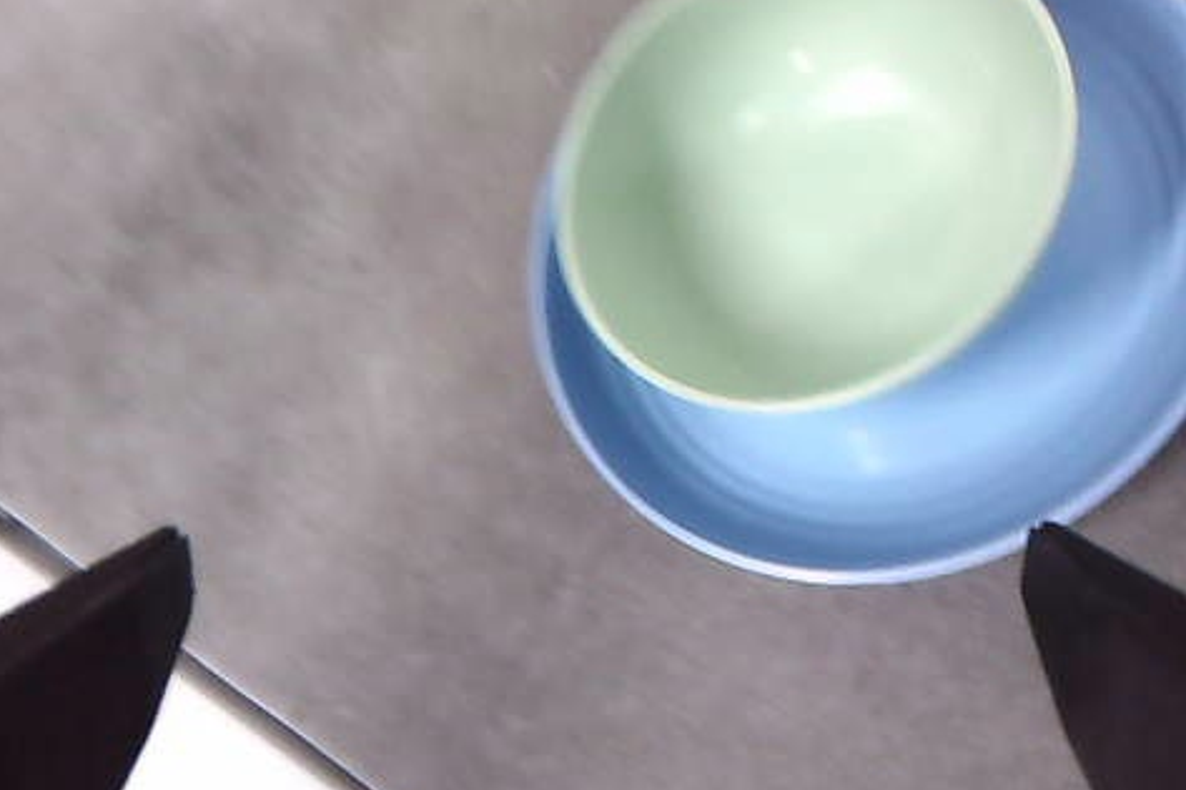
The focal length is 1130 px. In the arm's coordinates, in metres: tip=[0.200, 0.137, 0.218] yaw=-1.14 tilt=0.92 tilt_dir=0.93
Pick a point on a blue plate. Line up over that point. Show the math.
Blue plate: pixel (923, 480)
Where the gripper would land: (1034, 687)
Gap right in the picture ≈ -0.020 m
Gap up in the picture ≈ 0.052 m
Picture right, in the arm's axes = (cos(yaw), sin(yaw)) = (cos(-1.14), sin(-1.14)) = (0.418, -0.909)
Picture up, in the arm's axes = (-sin(yaw), cos(yaw)) = (0.909, 0.418)
Move = gap right * picture right + gap up * picture up = -0.020 * (0.418, -0.909) + 0.052 * (0.909, 0.418) = (0.039, 0.040) m
Target = tip + move = (0.200, 0.137) + (0.039, 0.040) = (0.239, 0.177) m
Distance to move = sqrt(0.039^2 + 0.040^2) = 0.056 m
Lined up before moving (within 0.02 m)? 0.056 >= 0.02, so no
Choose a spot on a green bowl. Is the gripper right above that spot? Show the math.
Green bowl: pixel (818, 149)
Where the gripper would land: (1034, 687)
Gap right in the picture ≈ -0.040 m
Gap up in the picture ≈ 0.155 m
Picture right, in the arm's axes = (cos(yaw), sin(yaw)) = (cos(-1.14), sin(-1.14)) = (0.418, -0.909)
Picture up, in the arm's axes = (-sin(yaw), cos(yaw)) = (0.909, 0.418)
Move = gap right * picture right + gap up * picture up = -0.040 * (0.418, -0.909) + 0.155 * (0.909, 0.418) = (0.124, 0.101) m
Target = tip + move = (0.200, 0.137) + (0.124, 0.101) = (0.324, 0.238) m
Distance to move = sqrt(0.124^2 + 0.101^2) = 0.160 m
Lined up (within 0.02 m)? 0.160 >= 0.02, so no
